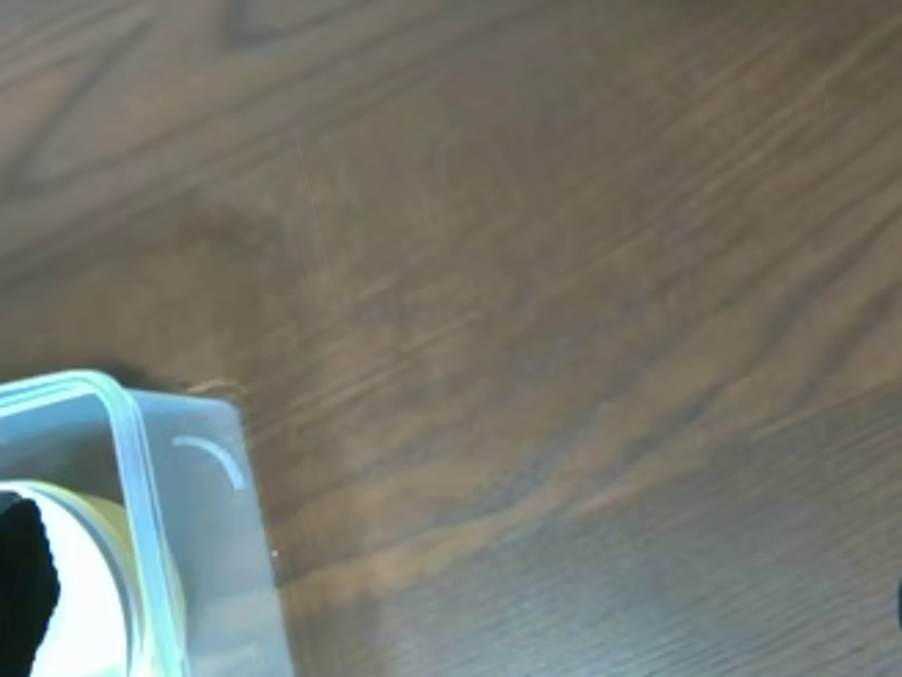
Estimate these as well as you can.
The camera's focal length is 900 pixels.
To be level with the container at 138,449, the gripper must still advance 16.3 cm.
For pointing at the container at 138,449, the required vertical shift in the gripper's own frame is down.
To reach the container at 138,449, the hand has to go left.
